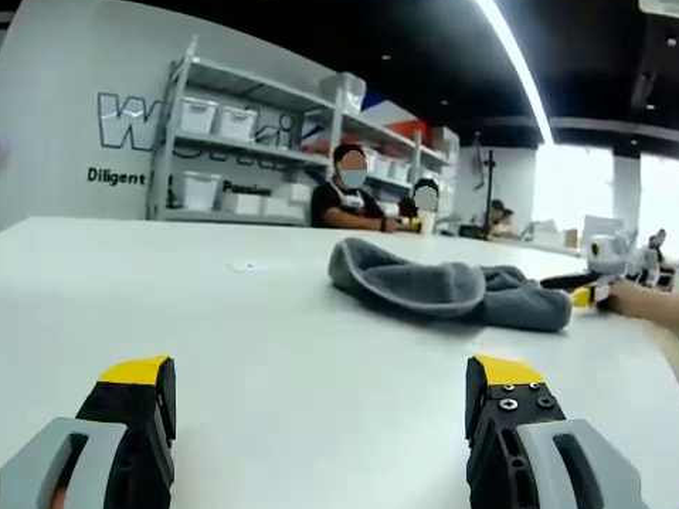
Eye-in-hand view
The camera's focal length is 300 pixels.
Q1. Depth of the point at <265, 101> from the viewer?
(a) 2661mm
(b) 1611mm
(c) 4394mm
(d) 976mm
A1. a

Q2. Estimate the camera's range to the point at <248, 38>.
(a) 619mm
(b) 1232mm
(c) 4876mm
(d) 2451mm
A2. d

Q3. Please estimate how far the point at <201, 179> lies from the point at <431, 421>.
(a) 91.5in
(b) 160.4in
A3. a

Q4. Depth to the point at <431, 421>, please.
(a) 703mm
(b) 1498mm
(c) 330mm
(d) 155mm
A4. d

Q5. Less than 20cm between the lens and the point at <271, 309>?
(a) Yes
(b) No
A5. b

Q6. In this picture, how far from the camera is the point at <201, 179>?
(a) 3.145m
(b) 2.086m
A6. b

